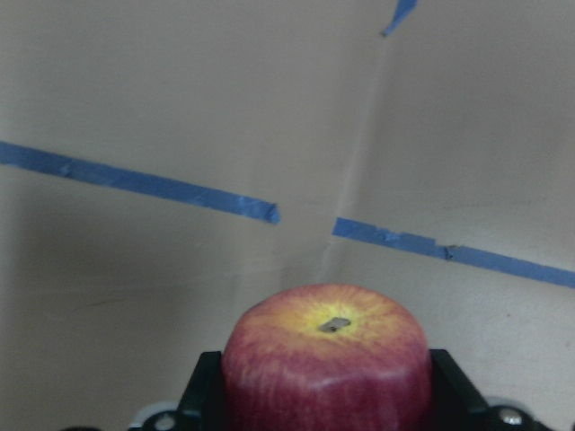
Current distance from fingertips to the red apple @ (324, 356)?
1.8 in
